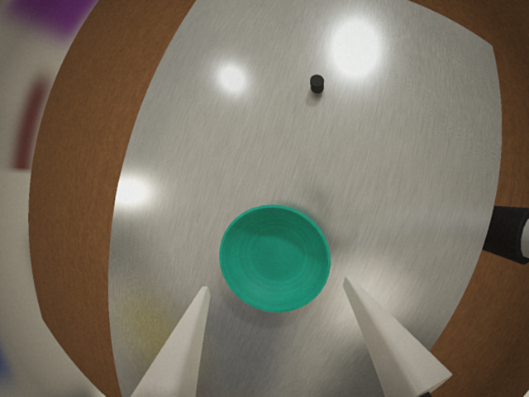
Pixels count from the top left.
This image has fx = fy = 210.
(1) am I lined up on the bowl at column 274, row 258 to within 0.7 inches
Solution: No.
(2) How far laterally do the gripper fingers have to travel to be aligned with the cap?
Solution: Right: 2.3 inches.
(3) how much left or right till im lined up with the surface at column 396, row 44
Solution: Right: 7.3 inches.
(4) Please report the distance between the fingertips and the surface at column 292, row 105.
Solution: 8.2 inches.
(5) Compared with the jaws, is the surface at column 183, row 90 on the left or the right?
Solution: Left.
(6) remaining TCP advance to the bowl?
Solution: 3.8 inches.
